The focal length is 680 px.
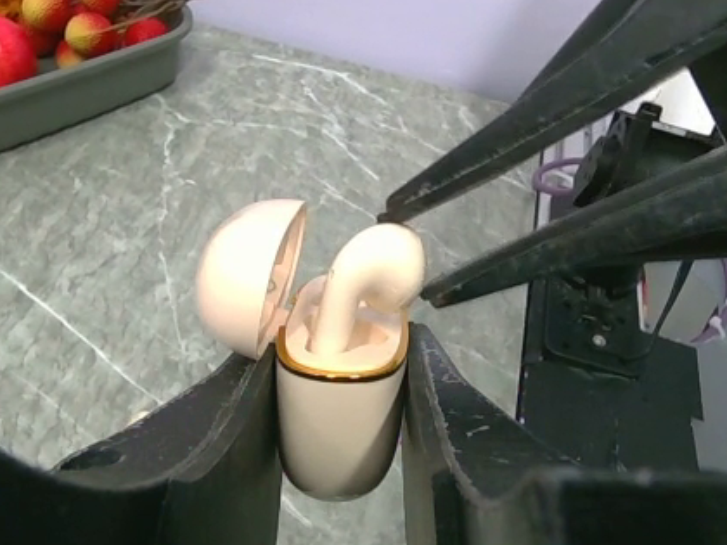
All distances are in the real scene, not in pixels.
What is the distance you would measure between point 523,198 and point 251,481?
53.0 cm

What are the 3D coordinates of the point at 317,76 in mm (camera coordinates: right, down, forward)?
(-47, -201, 692)

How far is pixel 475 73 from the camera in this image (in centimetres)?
74.7

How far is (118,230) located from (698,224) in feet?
1.50

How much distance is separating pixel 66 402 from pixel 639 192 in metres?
0.37

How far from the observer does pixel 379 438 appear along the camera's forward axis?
114mm

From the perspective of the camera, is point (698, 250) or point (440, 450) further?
point (698, 250)

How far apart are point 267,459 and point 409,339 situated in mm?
34

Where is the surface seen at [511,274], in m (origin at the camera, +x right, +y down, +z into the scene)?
(0.024, 0.000, 0.108)

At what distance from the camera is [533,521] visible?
3.9cm

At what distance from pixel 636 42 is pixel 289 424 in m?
0.08

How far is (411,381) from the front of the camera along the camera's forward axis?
0.363ft

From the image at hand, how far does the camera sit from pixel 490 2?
0.69m

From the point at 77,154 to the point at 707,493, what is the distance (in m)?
0.58

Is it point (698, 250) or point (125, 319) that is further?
point (125, 319)

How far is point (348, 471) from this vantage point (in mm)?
114

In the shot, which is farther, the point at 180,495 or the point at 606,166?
the point at 606,166

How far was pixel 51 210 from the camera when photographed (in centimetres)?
49.8

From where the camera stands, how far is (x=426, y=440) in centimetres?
8.7

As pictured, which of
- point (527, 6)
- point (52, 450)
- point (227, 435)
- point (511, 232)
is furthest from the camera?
point (527, 6)

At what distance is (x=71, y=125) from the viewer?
1.871 feet

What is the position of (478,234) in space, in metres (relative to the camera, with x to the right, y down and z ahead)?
(0.094, -0.031, 0.553)

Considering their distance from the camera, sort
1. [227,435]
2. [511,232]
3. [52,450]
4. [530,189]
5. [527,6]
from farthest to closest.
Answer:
[527,6] → [530,189] → [511,232] → [52,450] → [227,435]
